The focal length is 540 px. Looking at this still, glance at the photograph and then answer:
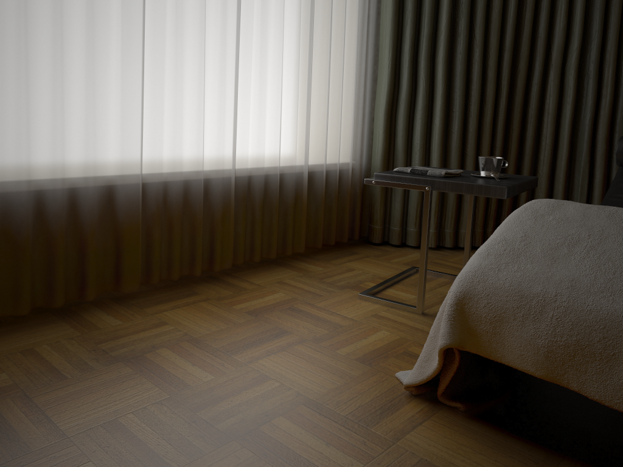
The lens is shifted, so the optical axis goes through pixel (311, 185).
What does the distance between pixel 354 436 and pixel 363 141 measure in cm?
195

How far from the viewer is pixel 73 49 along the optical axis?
183 cm

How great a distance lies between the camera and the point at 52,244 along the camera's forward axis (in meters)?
1.83

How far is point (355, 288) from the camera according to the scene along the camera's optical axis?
7.62ft

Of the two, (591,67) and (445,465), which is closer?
(445,465)

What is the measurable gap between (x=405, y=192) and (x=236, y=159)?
1.13m

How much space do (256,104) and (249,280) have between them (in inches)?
31.1

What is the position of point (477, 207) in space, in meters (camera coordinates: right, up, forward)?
(0.96, -0.13, 3.10)

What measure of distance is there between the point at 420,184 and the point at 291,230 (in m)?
0.85

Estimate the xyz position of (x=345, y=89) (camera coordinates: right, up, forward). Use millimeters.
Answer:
(186, 519, 2901)

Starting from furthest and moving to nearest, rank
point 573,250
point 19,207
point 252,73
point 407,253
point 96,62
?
point 407,253, point 252,73, point 96,62, point 19,207, point 573,250

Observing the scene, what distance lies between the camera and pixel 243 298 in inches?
84.3

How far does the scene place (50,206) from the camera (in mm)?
1817

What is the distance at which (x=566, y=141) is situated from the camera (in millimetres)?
3066

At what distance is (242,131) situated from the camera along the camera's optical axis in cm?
240

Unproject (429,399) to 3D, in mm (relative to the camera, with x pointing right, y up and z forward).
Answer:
(314, -568, 1425)

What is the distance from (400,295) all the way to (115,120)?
4.36ft

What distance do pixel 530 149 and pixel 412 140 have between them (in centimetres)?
70

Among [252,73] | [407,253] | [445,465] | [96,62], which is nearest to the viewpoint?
[445,465]

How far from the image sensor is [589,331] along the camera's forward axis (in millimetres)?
1121

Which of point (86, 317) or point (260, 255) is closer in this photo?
point (86, 317)

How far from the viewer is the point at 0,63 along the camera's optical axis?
165cm

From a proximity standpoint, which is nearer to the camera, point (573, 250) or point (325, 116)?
point (573, 250)
